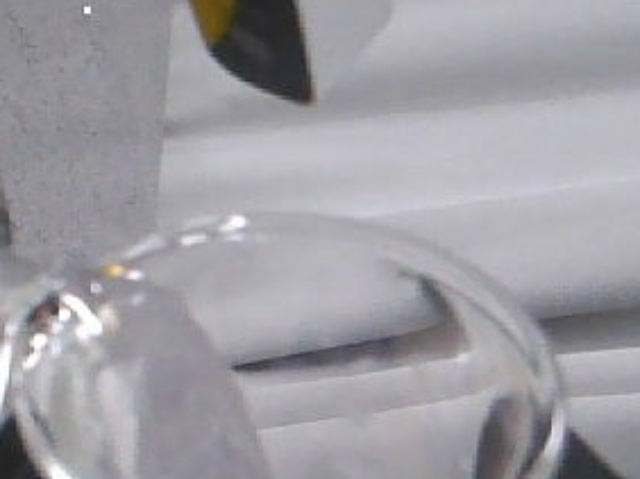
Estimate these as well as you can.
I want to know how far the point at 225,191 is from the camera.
79.1 centimetres
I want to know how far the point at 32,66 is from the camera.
60.8 centimetres
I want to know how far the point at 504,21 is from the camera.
78.7 centimetres
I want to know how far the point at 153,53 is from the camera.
80.8 centimetres
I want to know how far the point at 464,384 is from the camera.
10.9 centimetres
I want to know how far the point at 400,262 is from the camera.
11.5 centimetres
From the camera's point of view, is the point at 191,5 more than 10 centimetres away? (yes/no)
yes
